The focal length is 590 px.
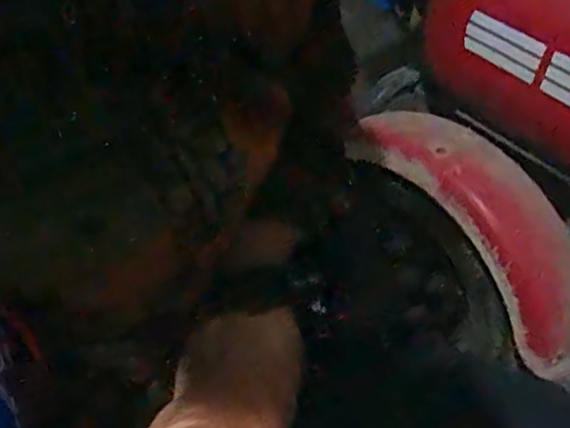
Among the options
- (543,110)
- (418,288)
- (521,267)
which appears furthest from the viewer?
(418,288)

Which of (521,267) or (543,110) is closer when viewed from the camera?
(521,267)

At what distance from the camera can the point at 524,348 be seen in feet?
2.004

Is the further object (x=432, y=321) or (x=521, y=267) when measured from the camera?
(x=432, y=321)

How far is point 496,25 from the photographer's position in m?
0.626

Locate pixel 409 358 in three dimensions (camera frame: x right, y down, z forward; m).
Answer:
(0.159, 0.184, 0.754)

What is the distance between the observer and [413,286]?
732mm

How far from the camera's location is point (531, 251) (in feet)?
1.934

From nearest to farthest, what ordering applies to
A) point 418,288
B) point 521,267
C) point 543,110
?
point 521,267 → point 543,110 → point 418,288

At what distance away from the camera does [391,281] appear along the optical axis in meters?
0.754

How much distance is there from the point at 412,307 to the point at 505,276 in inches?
6.89

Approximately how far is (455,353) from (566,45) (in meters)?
0.363

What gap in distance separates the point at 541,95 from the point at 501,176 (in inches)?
3.89

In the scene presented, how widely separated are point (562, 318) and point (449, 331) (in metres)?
0.142

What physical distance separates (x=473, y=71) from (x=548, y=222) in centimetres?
22.7

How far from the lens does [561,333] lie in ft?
1.934

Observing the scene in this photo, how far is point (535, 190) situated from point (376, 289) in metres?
0.242

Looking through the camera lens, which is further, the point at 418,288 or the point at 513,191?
the point at 418,288

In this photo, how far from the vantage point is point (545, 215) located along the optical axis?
625 mm

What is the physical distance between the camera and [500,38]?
2.067 feet

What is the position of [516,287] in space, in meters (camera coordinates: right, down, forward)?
(0.230, 0.073, 0.585)

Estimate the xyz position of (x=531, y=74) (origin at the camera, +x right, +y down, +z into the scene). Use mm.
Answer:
(260, -147, 620)

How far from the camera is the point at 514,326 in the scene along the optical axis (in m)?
0.612
